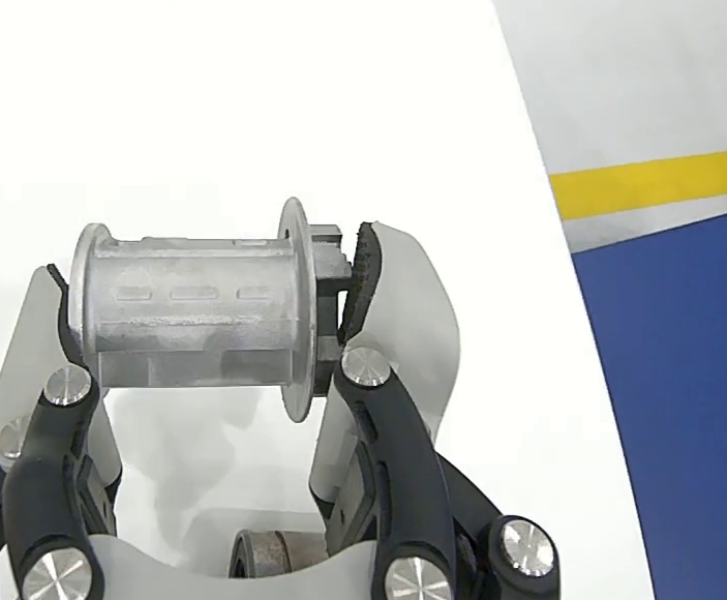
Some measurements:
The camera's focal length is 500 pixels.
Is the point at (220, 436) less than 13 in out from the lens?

Yes

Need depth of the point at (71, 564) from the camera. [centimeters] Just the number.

5.6

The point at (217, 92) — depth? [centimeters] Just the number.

18.6

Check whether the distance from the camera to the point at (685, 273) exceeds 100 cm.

No

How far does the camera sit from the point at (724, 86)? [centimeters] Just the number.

130.1

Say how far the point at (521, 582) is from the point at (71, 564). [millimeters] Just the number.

61

